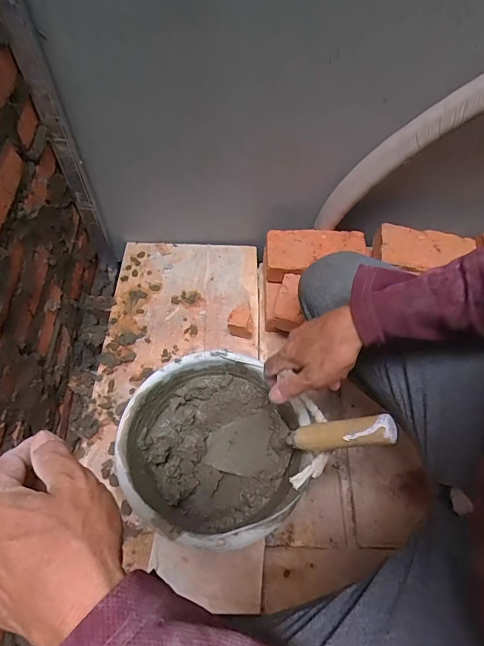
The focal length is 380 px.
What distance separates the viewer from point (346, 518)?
61.5 cm

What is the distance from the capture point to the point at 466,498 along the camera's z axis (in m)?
0.36

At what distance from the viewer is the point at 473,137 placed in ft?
1.97

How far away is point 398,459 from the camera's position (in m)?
0.66

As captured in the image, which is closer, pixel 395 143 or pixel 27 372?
pixel 27 372

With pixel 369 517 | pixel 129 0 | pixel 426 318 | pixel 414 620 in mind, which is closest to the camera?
pixel 414 620

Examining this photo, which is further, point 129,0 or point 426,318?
point 129,0

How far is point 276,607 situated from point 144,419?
1.060 ft

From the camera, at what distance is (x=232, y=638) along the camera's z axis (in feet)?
0.68

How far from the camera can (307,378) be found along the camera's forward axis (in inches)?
15.54

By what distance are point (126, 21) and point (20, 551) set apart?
67.9 cm

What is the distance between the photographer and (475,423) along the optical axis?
1.301 feet

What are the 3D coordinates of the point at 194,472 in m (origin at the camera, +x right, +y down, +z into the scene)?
(-0.069, 0.217, 0.557)

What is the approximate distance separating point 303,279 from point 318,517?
0.38 m

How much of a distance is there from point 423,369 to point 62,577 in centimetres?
39.5

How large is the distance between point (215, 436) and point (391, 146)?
55.0 centimetres

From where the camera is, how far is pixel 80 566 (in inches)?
7.47

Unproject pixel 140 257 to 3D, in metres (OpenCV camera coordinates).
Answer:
(-0.223, -0.144, 0.844)

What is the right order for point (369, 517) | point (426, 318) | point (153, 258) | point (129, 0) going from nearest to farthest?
point (426, 318) → point (129, 0) → point (369, 517) → point (153, 258)

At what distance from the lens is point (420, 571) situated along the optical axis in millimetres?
324

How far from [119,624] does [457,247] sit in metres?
0.82

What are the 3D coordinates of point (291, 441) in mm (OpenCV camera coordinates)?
(63, 150, 486)

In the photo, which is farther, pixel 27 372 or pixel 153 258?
pixel 153 258
